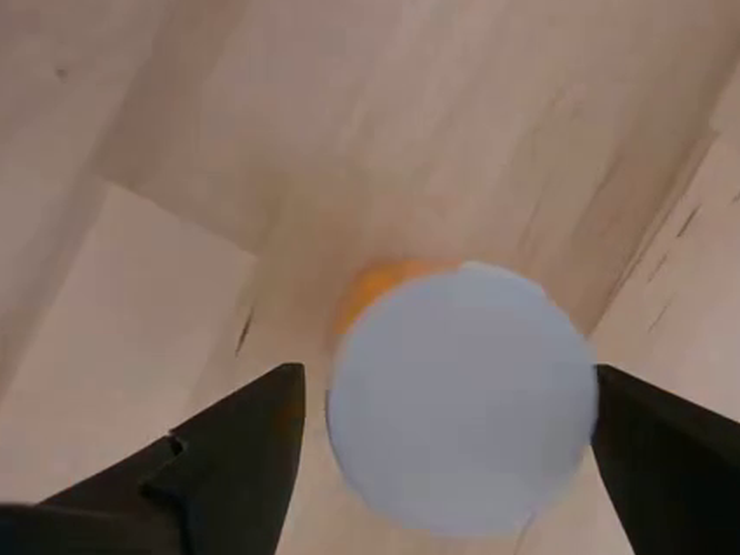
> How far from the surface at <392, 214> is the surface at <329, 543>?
9.3 cm
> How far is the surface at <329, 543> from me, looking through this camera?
15.6 cm
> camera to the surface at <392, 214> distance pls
14.5 cm
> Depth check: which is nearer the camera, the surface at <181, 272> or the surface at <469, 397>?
The surface at <469, 397>
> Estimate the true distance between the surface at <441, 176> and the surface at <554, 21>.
4.9 cm
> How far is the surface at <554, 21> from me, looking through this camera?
14.3 cm
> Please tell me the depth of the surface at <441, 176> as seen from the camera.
14.5 cm
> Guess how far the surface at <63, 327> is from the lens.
14.1 cm
